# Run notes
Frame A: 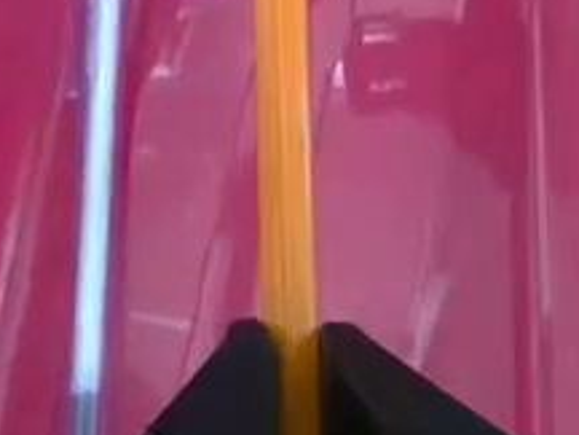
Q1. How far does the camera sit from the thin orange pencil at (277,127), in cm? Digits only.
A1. 9.8

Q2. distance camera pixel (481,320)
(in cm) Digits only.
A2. 17.5

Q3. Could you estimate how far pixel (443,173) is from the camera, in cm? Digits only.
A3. 18.6

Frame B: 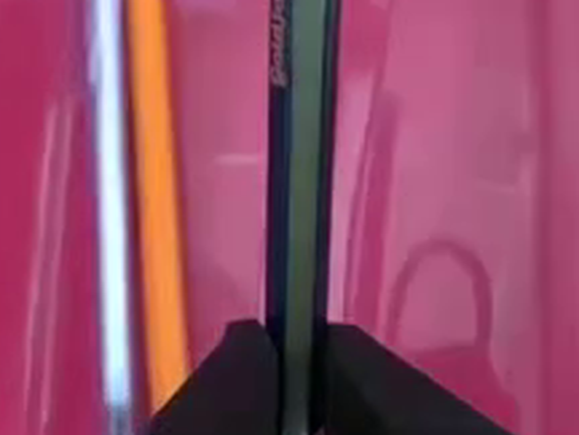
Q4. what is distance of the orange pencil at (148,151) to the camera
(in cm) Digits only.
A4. 17.4

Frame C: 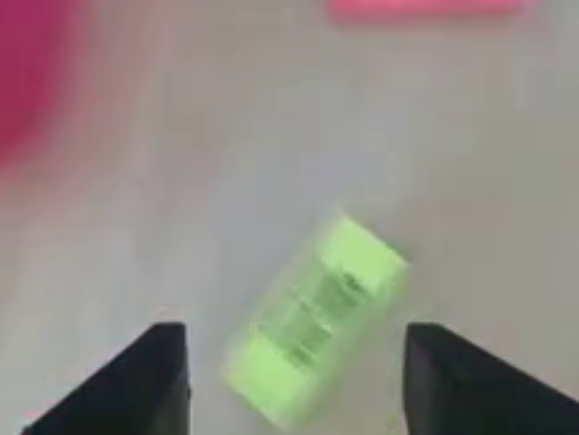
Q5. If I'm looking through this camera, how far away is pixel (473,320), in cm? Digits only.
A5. 20.5

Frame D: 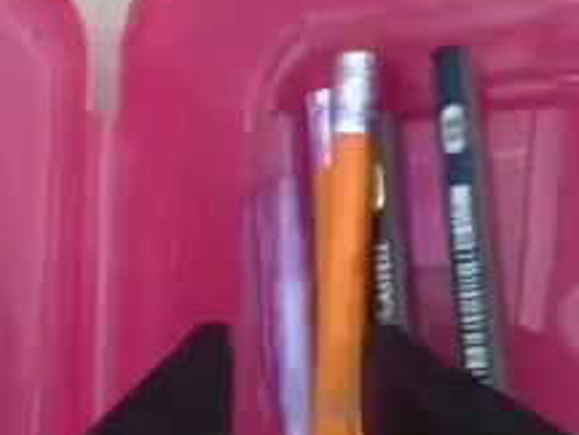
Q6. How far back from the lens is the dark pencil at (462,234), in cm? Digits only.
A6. 14.2

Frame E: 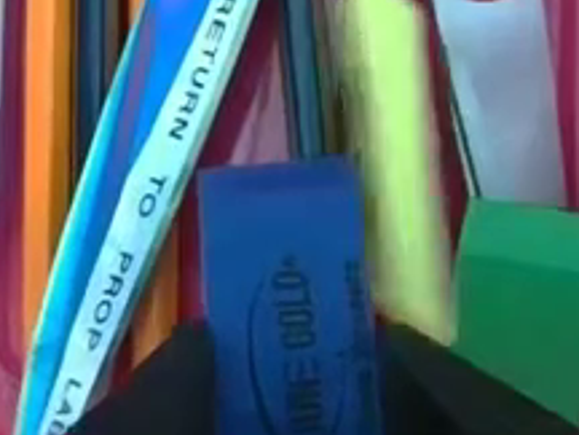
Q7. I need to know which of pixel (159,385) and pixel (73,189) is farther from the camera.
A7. pixel (73,189)

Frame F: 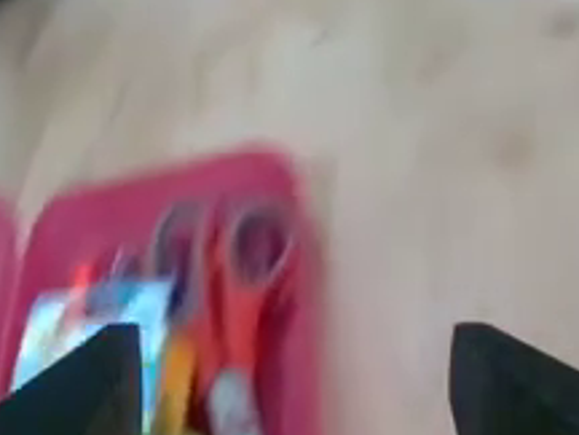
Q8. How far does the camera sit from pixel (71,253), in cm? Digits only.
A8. 42.8

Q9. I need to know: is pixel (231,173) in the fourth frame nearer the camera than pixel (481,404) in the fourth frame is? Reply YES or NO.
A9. NO

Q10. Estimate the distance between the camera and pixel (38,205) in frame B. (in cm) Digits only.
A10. 17.7

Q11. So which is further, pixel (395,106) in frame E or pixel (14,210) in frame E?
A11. pixel (14,210) in frame E

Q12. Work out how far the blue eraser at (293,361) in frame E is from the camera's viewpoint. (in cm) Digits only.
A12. 9.9

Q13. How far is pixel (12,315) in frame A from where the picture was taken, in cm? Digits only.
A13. 16.5

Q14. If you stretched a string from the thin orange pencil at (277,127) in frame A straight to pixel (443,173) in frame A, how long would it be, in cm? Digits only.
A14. 9.4

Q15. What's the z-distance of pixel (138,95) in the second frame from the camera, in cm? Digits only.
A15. 17.8

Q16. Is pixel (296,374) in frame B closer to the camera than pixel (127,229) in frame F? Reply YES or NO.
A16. YES

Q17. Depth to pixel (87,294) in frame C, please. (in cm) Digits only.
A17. 21.7

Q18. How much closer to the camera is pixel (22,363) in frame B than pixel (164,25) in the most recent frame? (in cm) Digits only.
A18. 38.3

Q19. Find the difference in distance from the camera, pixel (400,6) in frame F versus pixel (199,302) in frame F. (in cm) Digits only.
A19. 11.9

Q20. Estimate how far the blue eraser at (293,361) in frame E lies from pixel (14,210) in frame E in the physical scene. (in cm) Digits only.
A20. 5.9

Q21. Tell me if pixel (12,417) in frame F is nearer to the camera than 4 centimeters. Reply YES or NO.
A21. NO

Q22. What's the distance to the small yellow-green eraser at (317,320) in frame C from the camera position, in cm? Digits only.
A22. 20.4

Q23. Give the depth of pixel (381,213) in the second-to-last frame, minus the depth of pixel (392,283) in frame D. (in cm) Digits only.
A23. -3.4

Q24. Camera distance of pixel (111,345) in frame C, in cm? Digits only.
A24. 21.3

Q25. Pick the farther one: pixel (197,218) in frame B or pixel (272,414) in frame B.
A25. pixel (197,218) in frame B

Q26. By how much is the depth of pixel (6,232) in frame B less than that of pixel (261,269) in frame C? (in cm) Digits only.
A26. 4.2

